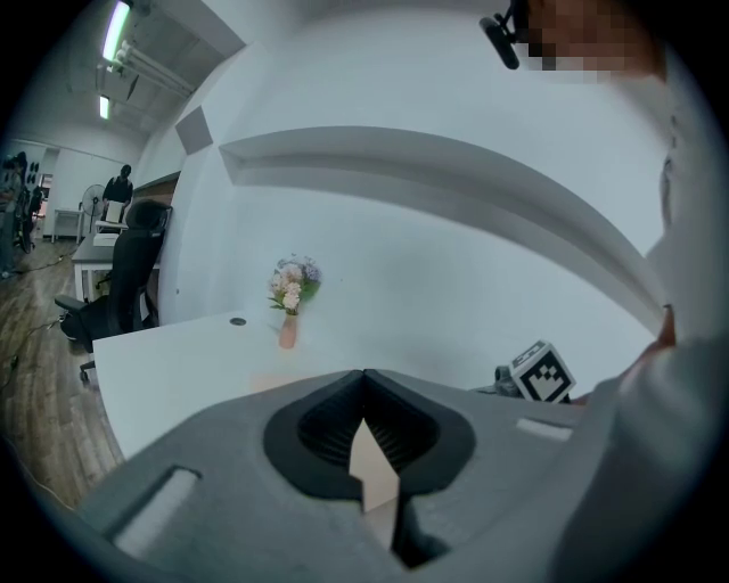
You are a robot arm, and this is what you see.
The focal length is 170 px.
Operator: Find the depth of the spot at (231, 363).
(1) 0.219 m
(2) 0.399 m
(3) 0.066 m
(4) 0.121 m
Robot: (2)
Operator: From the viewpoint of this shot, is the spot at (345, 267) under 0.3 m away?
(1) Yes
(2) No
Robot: (2)
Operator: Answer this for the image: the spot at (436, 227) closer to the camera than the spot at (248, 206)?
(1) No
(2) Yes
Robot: (2)
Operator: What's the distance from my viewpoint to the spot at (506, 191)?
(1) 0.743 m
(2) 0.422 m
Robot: (2)
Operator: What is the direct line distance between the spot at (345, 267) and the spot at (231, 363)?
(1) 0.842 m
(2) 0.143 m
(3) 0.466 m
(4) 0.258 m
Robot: (3)
